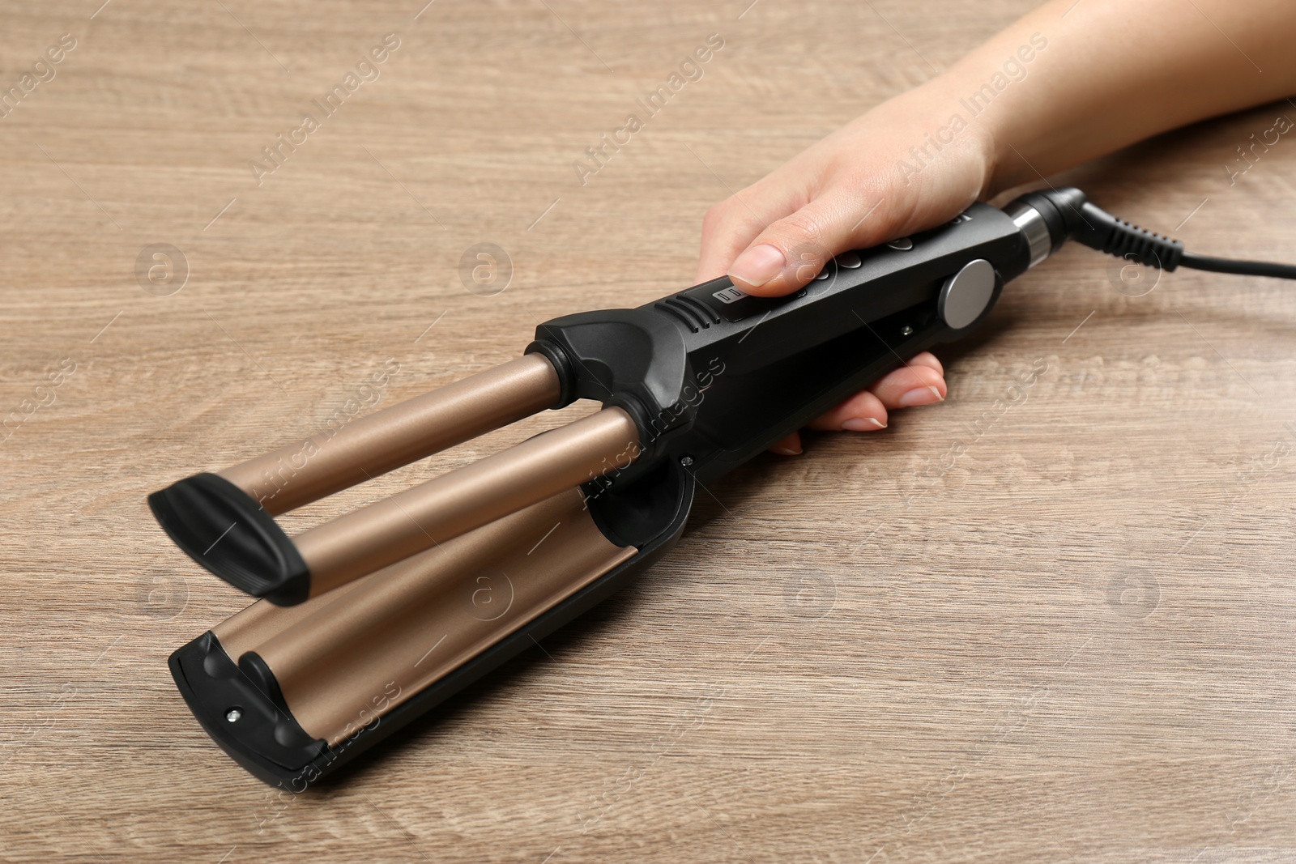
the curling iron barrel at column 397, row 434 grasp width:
1.5 cm
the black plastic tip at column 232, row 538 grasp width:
1.9 cm
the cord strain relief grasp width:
1.1 cm
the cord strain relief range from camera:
52.7 cm
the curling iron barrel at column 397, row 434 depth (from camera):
37.6 cm
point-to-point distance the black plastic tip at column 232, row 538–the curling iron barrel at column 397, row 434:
5.6 cm
